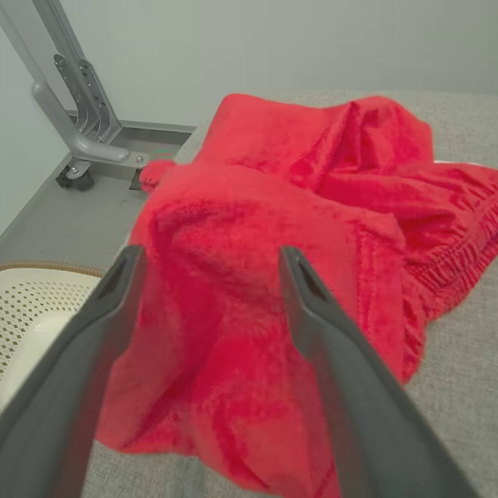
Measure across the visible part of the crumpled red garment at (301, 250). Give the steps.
Physical size ~ 24.1 cm
Edge pixels: (154, 452), (405, 109)
Apparent size = sqrt((405 - 154)**2 + (452 - 109)**2) = 425 px
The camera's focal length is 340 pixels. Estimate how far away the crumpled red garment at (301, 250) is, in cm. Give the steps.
Depth = focal length * physical size / apparent size = 340 * 24.1 / 425 = 19.3 cm
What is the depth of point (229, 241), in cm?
12.1
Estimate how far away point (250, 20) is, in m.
0.552
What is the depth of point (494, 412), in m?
0.140
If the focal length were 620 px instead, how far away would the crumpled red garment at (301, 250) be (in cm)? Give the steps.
Depth = focal length * physical size / apparent size = 620 * 24.1 / 425 = 35.2 cm
